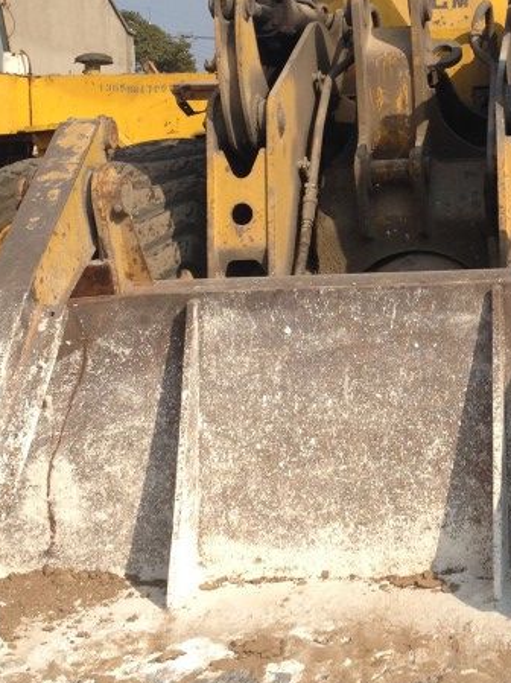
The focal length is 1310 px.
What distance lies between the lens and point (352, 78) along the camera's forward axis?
513cm

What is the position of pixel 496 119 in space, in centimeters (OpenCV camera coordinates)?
(80, -73, 423)

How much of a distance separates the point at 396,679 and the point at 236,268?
6.13 ft

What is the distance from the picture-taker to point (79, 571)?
361 centimetres

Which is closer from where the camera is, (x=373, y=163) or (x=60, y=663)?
(x=60, y=663)

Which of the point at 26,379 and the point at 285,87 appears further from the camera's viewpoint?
the point at 285,87

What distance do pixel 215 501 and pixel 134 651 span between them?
20.9 inches

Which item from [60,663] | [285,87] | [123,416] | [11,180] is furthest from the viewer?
[11,180]

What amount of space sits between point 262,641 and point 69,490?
2.63ft

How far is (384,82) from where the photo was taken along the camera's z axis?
473 centimetres

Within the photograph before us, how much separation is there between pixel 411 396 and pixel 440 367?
0.37ft

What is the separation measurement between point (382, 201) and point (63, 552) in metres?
1.93

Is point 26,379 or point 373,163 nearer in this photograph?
point 26,379

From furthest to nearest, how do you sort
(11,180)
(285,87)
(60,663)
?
1. (11,180)
2. (285,87)
3. (60,663)

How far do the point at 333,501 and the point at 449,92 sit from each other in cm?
219

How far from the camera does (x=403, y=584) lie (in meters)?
3.37

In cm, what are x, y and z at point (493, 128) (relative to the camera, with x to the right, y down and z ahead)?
(80, -71, 430)

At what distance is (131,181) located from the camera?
15.6 feet

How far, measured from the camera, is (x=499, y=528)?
335 centimetres

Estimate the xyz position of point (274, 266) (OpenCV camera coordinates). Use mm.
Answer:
(64, -250, 4375)

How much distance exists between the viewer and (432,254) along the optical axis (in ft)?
16.1

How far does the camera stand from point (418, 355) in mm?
3586

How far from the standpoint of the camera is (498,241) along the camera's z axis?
4.30 meters
